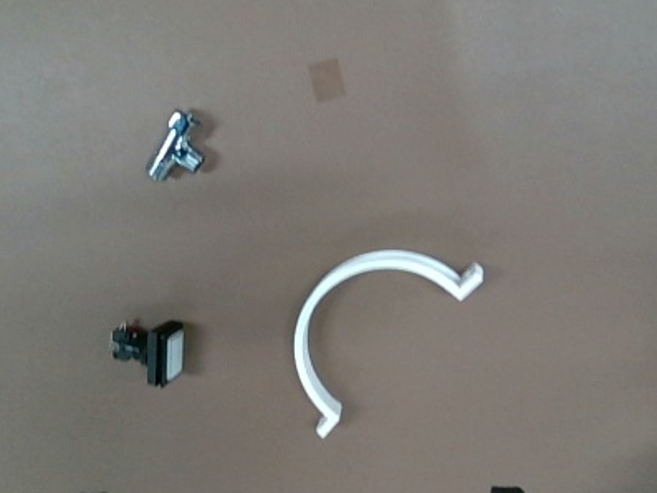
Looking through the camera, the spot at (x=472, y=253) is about 51.7 cm away.
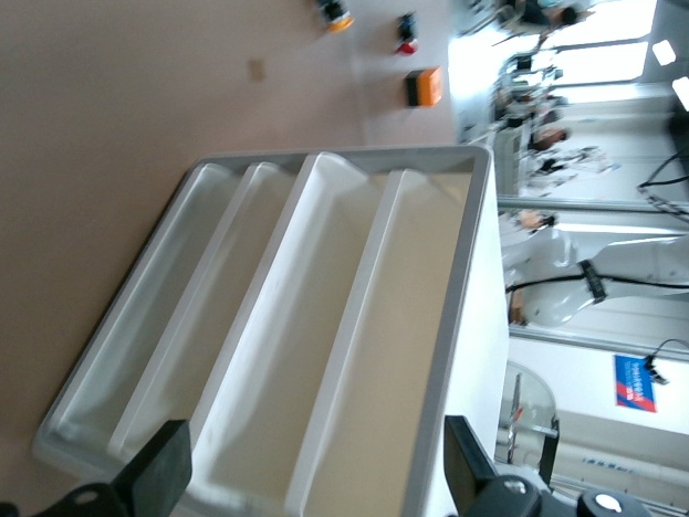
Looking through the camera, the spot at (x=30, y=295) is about 30.5 cm away.
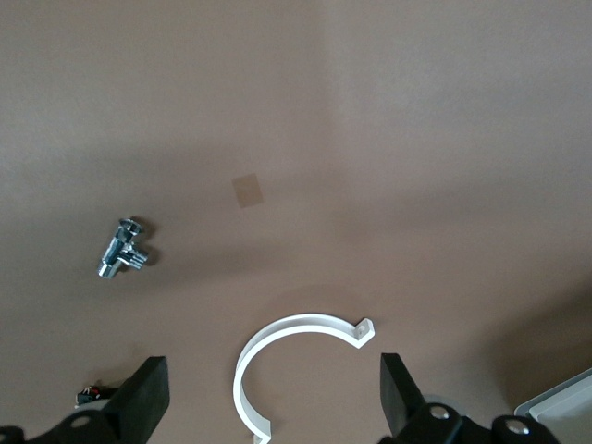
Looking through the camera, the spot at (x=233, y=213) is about 35.0 cm away.
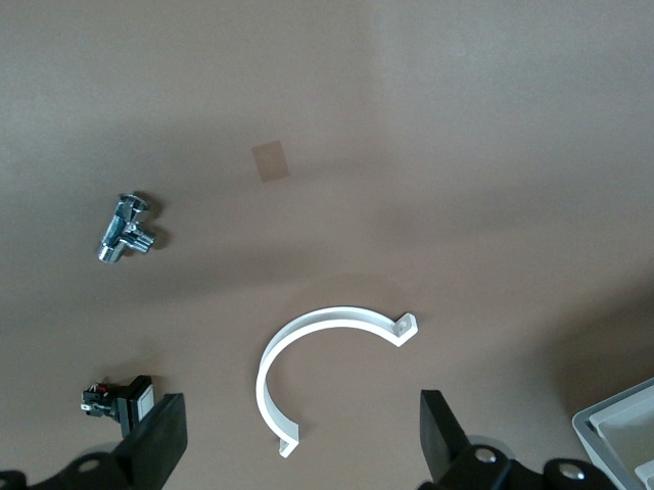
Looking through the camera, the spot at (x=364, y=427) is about 42.9 cm away.
